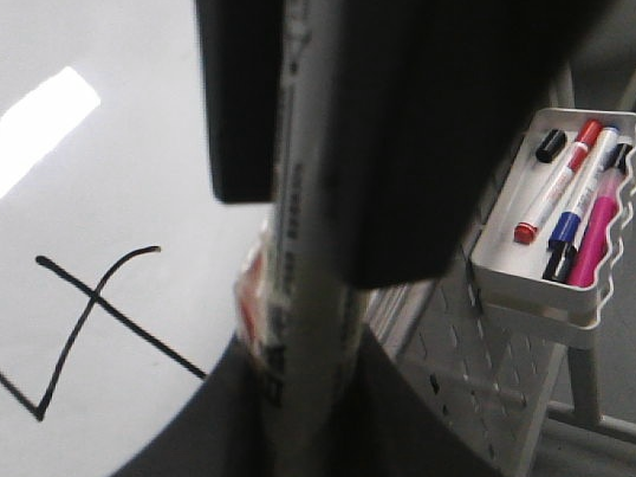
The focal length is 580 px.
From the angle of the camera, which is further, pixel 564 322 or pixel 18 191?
pixel 564 322

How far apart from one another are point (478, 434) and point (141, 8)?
0.42 m

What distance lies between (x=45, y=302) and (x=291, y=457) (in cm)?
13.1

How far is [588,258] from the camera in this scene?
41.9 cm

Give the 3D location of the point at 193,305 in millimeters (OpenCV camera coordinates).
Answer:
(-45, 24, 210)

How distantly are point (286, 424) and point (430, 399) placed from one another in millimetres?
346

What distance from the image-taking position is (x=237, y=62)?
0.260ft

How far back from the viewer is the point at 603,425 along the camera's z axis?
904 millimetres

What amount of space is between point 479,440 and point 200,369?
37.6 centimetres

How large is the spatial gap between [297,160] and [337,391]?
1.48 inches

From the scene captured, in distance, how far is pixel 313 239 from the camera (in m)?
0.07

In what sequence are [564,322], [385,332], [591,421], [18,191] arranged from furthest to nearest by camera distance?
[591,421] → [564,322] → [385,332] → [18,191]

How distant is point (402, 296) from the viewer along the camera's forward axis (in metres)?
0.25

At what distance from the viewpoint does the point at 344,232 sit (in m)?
0.07

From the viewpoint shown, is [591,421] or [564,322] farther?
[591,421]

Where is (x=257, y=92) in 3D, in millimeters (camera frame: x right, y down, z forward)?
(-9, -21, 83)

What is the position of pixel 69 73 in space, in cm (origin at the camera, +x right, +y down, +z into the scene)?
(-10.1, -6.7, 23.2)

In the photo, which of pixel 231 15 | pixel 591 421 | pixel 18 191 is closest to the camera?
pixel 231 15

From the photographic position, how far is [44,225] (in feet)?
0.67

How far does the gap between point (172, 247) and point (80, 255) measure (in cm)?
3.1

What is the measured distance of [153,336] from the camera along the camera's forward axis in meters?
0.20

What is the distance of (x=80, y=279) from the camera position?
7.88 inches
